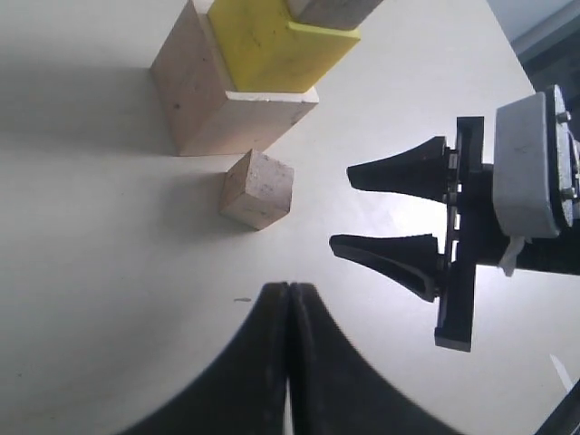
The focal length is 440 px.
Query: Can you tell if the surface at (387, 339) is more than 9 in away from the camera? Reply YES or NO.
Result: YES
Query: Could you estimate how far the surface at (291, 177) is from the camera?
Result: 33.2 cm or so.
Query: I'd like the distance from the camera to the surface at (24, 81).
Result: The camera is 28.7 cm from the surface at (24, 81).
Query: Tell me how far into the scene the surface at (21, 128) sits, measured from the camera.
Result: Roughly 27.4 cm.
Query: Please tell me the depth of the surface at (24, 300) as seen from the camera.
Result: 24.0 cm from the camera.
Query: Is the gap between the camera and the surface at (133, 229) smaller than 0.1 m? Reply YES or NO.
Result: NO
